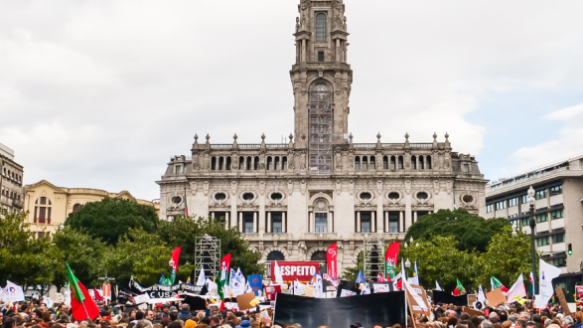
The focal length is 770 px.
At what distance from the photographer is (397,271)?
71.1 metres

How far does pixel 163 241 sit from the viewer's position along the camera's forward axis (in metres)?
77.2

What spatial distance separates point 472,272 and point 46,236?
3209 centimetres

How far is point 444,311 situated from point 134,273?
45.2m

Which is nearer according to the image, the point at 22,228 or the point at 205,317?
the point at 205,317

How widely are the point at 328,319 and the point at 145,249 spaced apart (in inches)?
2171

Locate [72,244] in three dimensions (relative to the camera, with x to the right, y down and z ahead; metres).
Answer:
(-16.94, 6.21, 60.08)

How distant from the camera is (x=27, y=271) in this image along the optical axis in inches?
1965

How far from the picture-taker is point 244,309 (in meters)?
23.0

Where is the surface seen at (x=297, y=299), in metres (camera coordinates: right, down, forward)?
(0.11, 2.44, 13.79)

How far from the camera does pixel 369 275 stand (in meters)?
78.4

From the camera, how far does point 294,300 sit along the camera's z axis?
45.3ft

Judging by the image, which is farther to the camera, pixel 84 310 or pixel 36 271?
pixel 36 271

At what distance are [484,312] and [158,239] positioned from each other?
5450 centimetres

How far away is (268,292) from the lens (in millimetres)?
36560

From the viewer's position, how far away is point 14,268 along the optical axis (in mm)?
49235

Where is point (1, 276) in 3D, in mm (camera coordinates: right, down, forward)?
(-18868, 7345, 50475)

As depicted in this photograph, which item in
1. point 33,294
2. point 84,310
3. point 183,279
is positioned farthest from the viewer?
point 183,279

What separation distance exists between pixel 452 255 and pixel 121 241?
112ft

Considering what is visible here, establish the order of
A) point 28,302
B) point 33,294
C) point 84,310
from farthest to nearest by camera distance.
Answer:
point 33,294 > point 28,302 > point 84,310

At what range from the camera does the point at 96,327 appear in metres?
13.7

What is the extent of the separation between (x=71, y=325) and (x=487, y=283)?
48.4 meters

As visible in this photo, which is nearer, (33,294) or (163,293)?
(163,293)
